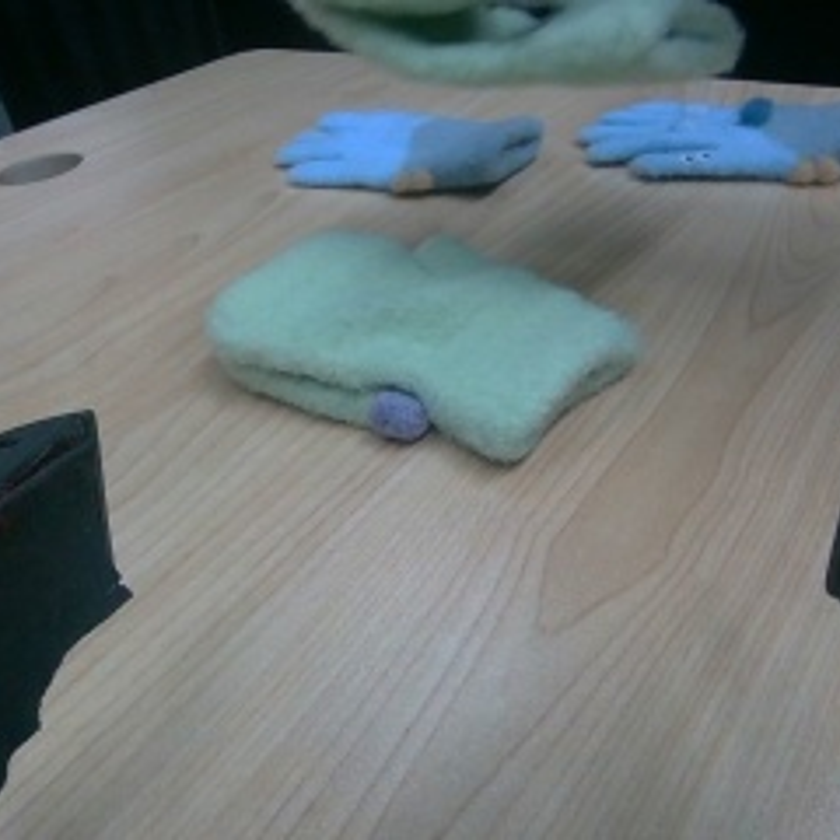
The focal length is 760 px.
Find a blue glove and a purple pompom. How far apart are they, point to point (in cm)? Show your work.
Blue glove: pixel (407, 152), depth ~ 34.1 cm
Purple pompom: pixel (397, 411), depth ~ 19.5 cm
Difference across the image ~ 11.9 cm
Depth difference = 34.1 - 19.5 = 14.6 cm
Distance = sqrt(difference across the image**2 + depth difference**2) = sqrt(11.9**2 + 14.6**2) = 18.8 cm
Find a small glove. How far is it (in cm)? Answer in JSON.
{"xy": [761, 141], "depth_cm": 31.4}
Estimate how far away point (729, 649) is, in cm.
14.2
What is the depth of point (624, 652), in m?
0.143
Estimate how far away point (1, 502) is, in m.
0.072
